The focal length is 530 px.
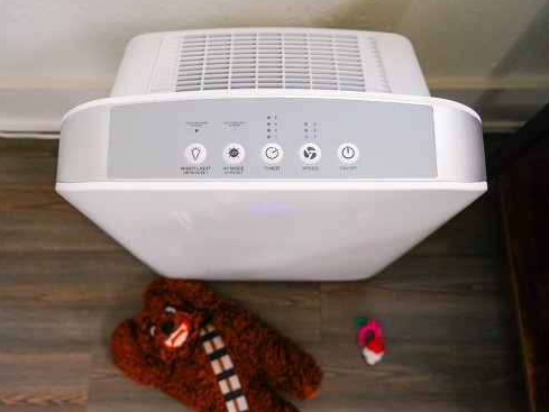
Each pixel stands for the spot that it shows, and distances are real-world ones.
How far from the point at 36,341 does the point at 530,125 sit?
98 centimetres

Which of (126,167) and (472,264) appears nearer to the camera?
(126,167)

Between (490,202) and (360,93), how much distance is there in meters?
0.70

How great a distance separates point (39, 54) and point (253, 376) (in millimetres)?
684

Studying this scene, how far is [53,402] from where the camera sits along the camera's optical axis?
39.3 inches

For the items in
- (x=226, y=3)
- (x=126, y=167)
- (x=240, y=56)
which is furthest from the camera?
(x=226, y=3)

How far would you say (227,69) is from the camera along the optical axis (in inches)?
23.6

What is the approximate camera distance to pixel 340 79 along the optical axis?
597 millimetres

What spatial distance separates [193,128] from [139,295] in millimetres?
622

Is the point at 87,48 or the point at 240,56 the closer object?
the point at 240,56

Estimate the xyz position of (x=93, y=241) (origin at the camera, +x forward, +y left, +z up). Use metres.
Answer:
(1.08, 0.37, -0.07)

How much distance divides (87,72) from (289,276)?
0.52 metres

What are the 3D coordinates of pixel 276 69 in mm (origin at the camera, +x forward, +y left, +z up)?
(601, -2, 156)

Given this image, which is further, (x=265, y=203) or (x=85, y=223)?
(x=85, y=223)

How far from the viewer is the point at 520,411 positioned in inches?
39.5

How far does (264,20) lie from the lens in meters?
0.78

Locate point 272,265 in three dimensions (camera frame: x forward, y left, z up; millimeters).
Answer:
(893, 4, -101)

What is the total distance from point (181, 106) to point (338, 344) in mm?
658

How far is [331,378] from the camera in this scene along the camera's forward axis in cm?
101

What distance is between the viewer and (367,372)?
1.01 m

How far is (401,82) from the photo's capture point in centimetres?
61

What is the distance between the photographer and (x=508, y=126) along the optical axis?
3.75 ft

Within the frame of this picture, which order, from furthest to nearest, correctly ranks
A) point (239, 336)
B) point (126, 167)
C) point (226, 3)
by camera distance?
point (239, 336), point (226, 3), point (126, 167)
